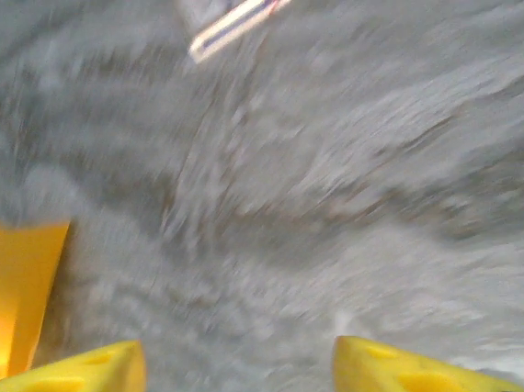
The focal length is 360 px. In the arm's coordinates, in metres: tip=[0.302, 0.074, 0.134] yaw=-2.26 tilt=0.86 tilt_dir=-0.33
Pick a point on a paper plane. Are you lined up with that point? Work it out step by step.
Paper plane: at (0, 294)
Where the gripper would land, going straight down: (321, 350)
Gap right in the picture ≈ -0.214 m
Gap up in the picture ≈ 0.040 m
Picture right, in the arm's axes = (cos(yaw), sin(yaw)) = (cos(-2.26), sin(-2.26)) = (-0.636, -0.772)
Picture up, in the arm's axes = (-sin(yaw), cos(yaw)) = (0.772, -0.636)
Move = gap right × picture right + gap up × picture up = -0.214 × (-0.636, -0.772) + 0.040 × (0.772, -0.636) = (0.167, 0.140) m
New position = tip + move = (0.302, 0.074) + (0.167, 0.140) = (0.469, 0.214) m
Distance to move = √(0.167² + 0.140²) = 0.218 m
Lined up (within 0.02 m)? 0.218 ≥ 0.02, so no
